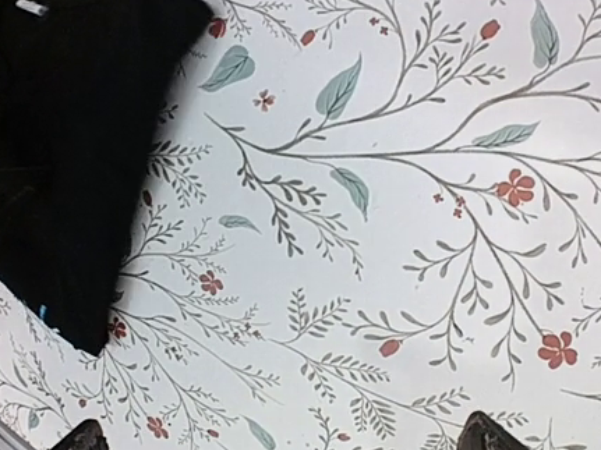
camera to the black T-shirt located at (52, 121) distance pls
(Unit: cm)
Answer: 27.3 centimeters
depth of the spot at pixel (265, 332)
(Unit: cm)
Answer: 24.7 centimeters
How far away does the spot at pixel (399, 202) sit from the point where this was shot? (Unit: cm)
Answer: 20.9 centimeters
